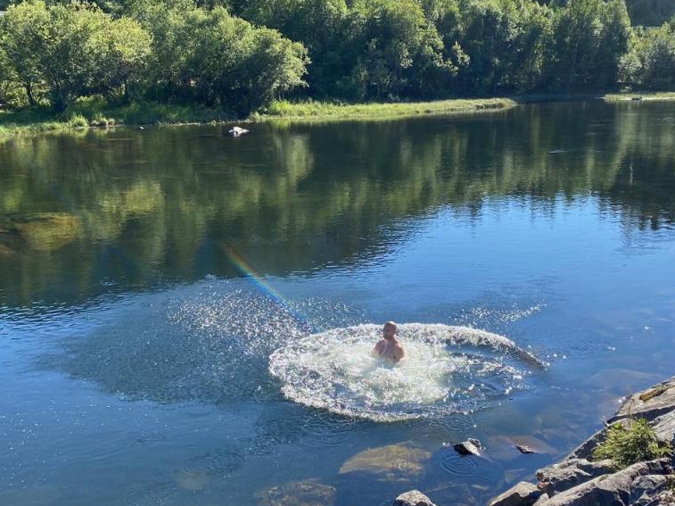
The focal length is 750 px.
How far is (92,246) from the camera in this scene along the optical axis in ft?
122

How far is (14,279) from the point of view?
3196cm

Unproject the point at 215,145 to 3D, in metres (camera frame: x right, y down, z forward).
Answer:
(-12.26, -10.78, 77.34)

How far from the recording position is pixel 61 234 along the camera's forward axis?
39.9 m

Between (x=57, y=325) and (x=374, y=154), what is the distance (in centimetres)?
4625

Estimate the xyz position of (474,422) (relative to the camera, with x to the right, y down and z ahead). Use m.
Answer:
(3.48, 4.29, 18.77)

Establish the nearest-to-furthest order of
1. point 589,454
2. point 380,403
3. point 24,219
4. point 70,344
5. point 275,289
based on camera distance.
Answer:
point 589,454
point 380,403
point 70,344
point 275,289
point 24,219

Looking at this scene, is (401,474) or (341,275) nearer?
(401,474)

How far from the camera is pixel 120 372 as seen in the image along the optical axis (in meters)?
22.6

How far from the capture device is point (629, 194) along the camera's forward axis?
49164 millimetres

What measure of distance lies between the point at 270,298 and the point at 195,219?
1603 centimetres

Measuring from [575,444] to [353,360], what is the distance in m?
7.26

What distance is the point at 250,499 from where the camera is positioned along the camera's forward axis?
52.0ft

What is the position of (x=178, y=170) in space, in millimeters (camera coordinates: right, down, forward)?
(-12474, -6456, 60684)

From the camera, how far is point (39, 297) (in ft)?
96.8

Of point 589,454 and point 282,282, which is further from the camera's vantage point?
point 282,282

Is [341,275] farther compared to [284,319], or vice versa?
[341,275]

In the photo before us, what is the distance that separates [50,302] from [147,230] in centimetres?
1211

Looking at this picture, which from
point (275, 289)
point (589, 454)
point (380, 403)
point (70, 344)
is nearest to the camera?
point (589, 454)

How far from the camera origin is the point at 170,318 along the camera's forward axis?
88.0 feet

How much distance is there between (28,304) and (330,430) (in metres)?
15.4

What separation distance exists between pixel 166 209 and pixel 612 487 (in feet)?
123

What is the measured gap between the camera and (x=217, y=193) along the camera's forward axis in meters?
50.9
